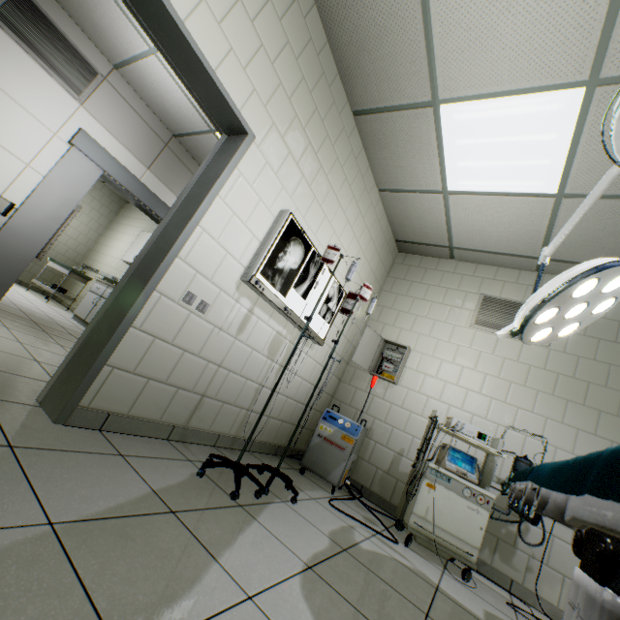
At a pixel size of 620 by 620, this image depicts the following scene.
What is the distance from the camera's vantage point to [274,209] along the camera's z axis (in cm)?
253

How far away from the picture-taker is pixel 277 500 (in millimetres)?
2135

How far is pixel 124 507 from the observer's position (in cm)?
124

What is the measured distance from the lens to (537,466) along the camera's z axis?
1.12 m

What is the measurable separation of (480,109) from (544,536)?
11.8 feet

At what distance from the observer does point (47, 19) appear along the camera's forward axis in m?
3.46

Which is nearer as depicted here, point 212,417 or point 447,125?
point 212,417

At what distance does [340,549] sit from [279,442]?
1.67 m

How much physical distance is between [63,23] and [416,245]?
16.6 ft

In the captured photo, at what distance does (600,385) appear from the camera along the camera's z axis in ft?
10.2

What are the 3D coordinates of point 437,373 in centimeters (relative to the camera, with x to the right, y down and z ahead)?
(157, 78, 382)

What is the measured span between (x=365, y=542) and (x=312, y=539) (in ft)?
2.03

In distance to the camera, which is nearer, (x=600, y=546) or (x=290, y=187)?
(x=600, y=546)

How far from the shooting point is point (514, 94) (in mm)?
2285

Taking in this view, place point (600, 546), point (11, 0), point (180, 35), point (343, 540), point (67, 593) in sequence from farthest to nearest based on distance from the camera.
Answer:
point (11, 0) → point (343, 540) → point (180, 35) → point (600, 546) → point (67, 593)

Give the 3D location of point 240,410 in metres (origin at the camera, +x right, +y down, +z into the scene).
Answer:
(-0.62, 0.90, 2.79)

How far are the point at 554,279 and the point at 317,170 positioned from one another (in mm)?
2052

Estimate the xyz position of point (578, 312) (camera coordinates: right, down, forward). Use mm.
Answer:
(1488, 13, 1716)

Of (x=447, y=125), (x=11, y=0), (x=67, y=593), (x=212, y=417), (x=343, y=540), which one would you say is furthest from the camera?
(x=11, y=0)

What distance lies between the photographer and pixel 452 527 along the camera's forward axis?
256 cm

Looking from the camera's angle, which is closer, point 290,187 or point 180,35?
point 180,35

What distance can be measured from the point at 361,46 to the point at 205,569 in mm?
3399

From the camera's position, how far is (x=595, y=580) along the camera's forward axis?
1.01 metres
